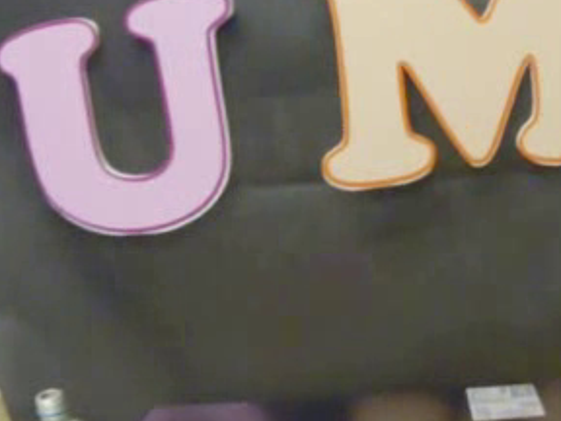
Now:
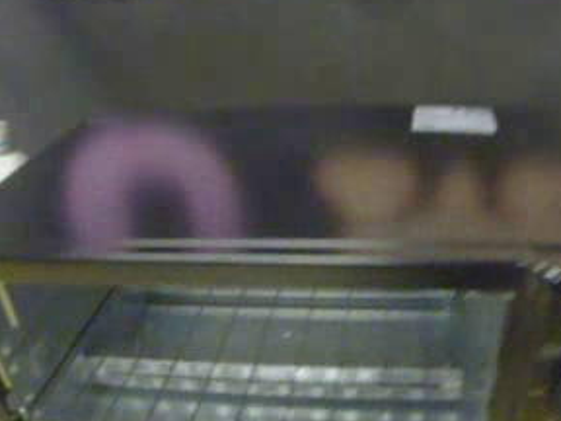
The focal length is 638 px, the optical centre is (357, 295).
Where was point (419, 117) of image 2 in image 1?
[473, 403]
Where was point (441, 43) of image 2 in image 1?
[460, 284]
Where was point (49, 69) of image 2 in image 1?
[78, 311]
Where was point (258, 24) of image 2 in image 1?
[286, 269]
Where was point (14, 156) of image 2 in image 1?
out of view
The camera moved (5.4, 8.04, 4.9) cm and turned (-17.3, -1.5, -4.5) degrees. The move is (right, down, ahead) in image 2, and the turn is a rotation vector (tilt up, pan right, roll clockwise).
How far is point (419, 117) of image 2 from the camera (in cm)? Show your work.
Same point in image 1: (473, 403)
Lens distortion: too large to triangulate
Estimated depth ≈ 37.5 cm
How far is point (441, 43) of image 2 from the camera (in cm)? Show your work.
Same point in image 1: (460, 284)
Lens distortion: too large to triangulate
Estimated depth ≈ 60.2 cm
